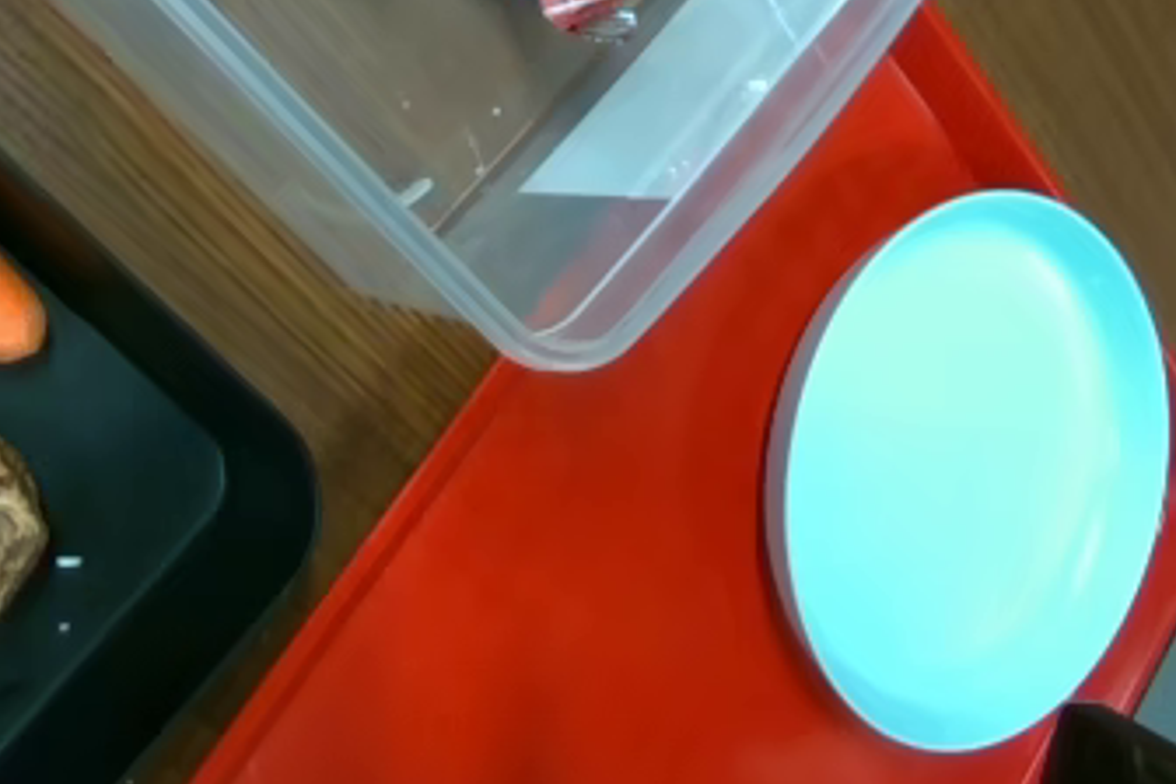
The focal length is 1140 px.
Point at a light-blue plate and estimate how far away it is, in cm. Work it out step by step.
Position in the image: (967, 442)
Endpoints: (967, 197), (967, 747)
Apparent size = 747 − 197 = 550 px
True size ≈ 18.4 cm
Depth = focal length × true size / apparent size = 1140 × 18.4 / 550 = 38.1 cm
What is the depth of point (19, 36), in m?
0.246
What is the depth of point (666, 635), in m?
0.339
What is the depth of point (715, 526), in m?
0.345
